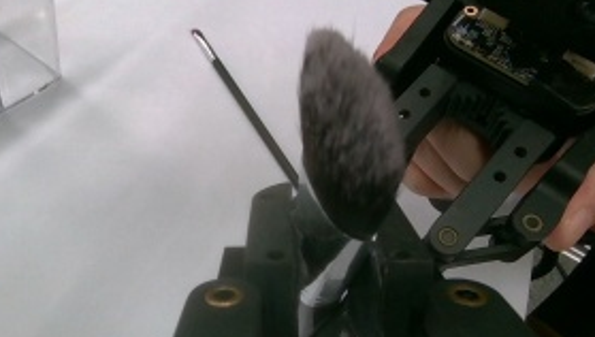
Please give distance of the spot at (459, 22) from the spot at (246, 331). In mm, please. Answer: 126
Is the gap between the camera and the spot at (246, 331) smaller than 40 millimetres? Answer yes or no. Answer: no
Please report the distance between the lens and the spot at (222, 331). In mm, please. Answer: 61
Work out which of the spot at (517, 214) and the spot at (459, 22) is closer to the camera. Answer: spot at (517, 214)
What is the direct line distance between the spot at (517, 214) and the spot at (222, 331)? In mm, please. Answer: 91
